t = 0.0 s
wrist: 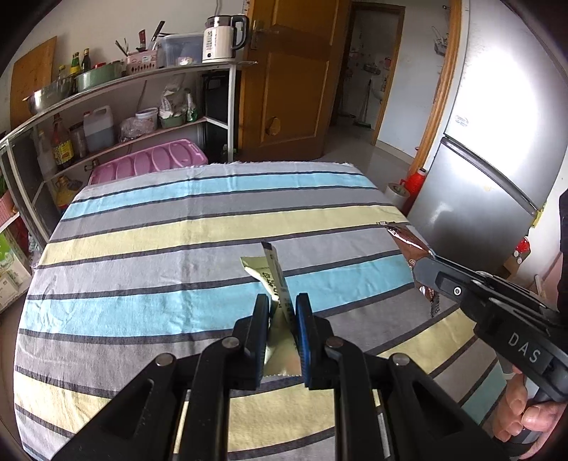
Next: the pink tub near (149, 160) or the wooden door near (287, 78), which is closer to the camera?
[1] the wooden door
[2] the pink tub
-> 2
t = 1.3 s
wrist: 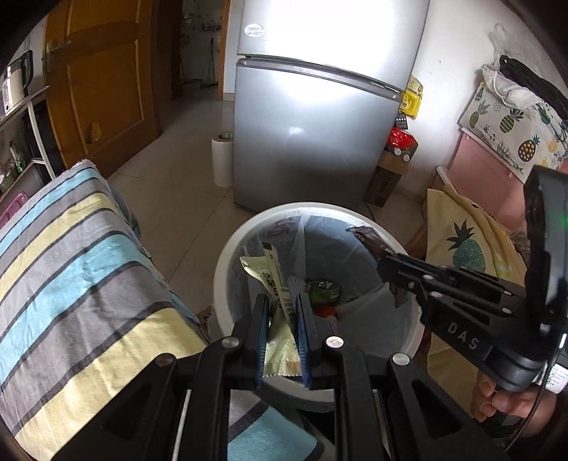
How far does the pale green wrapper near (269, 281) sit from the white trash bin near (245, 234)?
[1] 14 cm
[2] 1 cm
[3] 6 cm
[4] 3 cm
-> 1
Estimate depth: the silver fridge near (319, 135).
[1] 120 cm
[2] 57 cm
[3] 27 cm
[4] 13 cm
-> 2
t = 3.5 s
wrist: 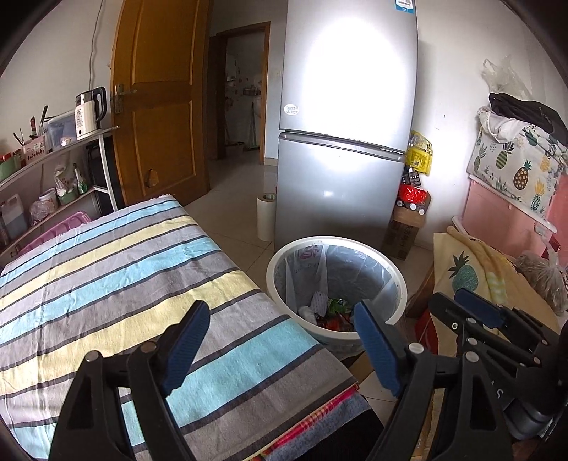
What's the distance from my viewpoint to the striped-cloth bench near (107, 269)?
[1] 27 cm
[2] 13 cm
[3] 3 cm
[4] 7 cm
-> 1
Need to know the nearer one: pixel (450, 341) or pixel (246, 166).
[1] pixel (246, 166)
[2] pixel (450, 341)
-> 2
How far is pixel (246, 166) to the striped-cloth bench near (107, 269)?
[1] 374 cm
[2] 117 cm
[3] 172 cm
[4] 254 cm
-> 4
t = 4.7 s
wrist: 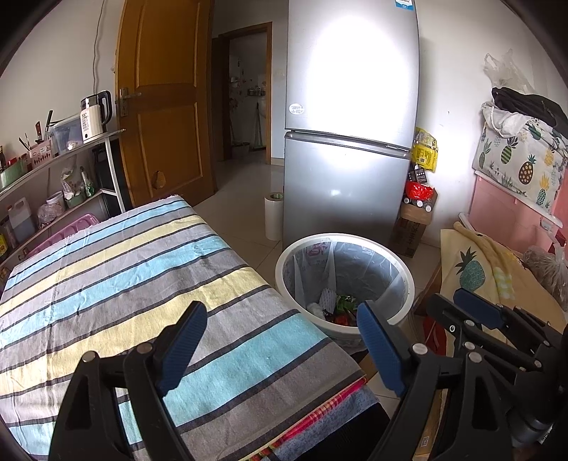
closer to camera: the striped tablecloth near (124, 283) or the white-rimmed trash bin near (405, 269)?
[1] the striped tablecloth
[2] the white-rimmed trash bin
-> 1
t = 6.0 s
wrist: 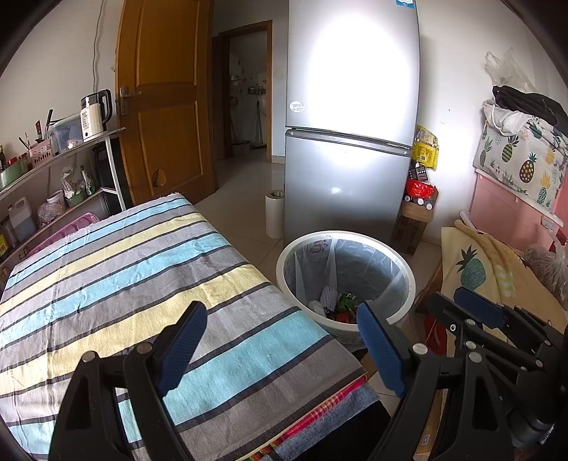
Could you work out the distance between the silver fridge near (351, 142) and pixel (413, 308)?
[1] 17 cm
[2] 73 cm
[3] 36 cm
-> 2
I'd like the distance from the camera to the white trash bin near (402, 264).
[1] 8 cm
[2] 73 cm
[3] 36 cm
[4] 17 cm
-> 3
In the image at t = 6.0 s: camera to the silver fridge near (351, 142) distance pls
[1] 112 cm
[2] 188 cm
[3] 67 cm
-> 3
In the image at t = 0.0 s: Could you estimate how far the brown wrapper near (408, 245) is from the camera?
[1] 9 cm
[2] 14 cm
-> 2
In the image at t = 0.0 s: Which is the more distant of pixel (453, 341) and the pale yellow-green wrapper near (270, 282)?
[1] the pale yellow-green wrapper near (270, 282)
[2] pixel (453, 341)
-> 2
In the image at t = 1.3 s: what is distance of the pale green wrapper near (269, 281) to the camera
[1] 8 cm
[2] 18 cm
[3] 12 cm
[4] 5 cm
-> 3
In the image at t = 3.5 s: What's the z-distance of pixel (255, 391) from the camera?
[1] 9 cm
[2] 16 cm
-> 2
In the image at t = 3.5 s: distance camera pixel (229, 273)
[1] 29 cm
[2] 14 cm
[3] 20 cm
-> 1
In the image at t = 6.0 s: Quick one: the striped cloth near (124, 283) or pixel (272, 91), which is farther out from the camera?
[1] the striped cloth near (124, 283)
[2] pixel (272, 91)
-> 2
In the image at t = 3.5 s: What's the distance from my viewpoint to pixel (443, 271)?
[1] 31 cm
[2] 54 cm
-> 2
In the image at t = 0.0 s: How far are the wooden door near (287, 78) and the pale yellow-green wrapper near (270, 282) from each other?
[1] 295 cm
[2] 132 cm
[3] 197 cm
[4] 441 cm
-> 2
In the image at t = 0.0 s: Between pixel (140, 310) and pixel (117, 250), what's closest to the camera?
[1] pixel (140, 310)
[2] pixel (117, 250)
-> 1
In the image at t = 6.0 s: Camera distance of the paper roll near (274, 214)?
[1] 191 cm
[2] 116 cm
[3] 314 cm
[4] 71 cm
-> 2
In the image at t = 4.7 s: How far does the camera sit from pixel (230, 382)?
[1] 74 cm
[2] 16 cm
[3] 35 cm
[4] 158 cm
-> 2
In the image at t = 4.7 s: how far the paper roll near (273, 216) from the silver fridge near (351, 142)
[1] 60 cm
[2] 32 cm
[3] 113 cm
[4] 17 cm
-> 1
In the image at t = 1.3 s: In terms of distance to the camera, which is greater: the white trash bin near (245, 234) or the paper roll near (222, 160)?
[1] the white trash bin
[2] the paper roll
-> 2
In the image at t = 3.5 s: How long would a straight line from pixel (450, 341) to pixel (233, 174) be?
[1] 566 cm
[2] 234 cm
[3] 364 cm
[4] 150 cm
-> 2
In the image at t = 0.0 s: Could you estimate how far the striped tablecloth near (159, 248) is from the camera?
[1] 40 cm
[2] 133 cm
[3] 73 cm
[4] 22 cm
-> 4
